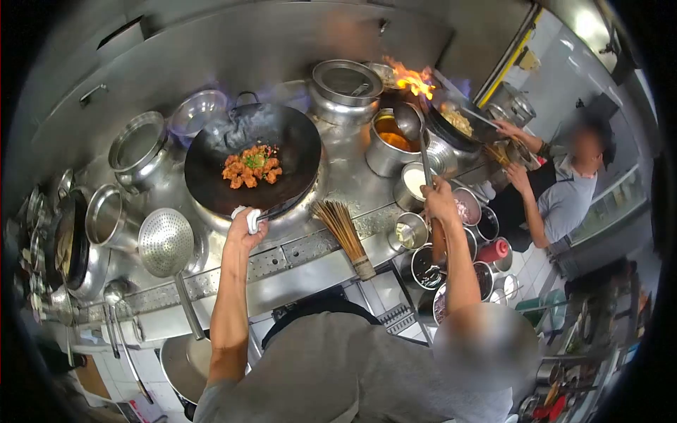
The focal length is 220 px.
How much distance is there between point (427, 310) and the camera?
654 millimetres

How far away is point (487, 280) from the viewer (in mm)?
644

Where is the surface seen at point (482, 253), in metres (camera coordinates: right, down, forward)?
(0.610, 0.206, 0.734)

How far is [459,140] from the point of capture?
91.7cm

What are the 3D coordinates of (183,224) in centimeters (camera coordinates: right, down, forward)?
(-50.3, 6.8, 59.0)

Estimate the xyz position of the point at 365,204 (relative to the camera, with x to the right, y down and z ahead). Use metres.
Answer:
(0.112, 0.002, 0.817)

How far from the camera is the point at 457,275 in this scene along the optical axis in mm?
389

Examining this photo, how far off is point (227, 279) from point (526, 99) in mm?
1906

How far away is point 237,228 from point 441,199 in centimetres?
45.3

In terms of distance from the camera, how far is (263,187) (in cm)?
68.6

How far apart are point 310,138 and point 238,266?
432 millimetres

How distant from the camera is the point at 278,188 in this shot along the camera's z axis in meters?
0.67

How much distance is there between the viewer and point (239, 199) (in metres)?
0.74

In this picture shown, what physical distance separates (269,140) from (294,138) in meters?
0.13

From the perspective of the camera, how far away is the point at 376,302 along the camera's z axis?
1.29m

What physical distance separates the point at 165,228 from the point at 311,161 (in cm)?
55.7

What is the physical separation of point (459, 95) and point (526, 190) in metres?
0.78

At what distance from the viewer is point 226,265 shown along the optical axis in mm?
412
